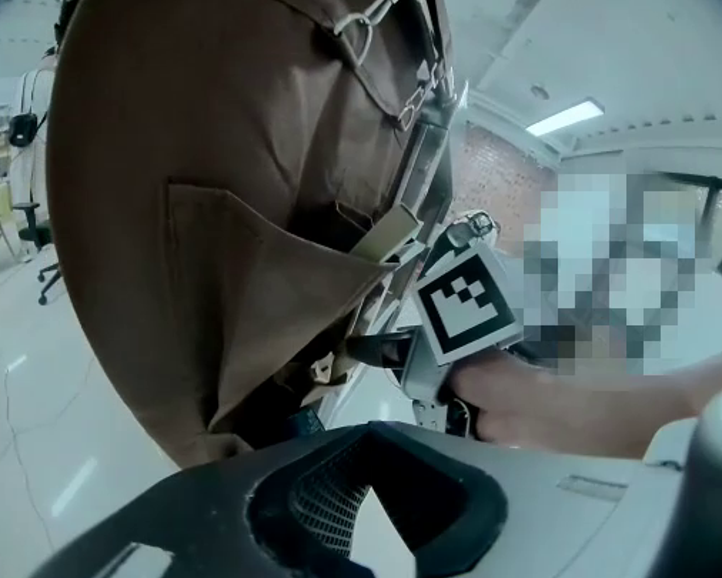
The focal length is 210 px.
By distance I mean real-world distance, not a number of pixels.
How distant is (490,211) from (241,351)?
353.1 centimetres

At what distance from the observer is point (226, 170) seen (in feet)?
0.237

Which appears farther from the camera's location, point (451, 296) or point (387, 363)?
point (387, 363)

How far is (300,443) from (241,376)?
0.210 feet

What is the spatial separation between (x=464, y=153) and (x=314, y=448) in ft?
11.655

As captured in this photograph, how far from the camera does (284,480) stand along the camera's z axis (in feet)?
0.162

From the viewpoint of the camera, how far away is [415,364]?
0.505 ft

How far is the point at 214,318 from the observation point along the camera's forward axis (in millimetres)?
96

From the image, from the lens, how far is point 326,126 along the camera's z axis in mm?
100

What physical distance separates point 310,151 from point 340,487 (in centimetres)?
16.1

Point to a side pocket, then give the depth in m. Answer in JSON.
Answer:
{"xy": [256, 297], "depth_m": 0.085}

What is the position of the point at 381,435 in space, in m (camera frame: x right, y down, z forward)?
(0.009, 0.064, 0.082)

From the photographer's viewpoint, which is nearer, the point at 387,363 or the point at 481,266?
the point at 481,266

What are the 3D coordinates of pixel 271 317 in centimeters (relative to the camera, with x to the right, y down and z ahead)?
(-4.3, 1.3, 9.8)

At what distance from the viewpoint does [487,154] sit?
2.556m

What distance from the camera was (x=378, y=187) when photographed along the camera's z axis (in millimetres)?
216

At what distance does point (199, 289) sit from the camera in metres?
0.085

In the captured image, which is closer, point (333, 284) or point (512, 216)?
point (333, 284)
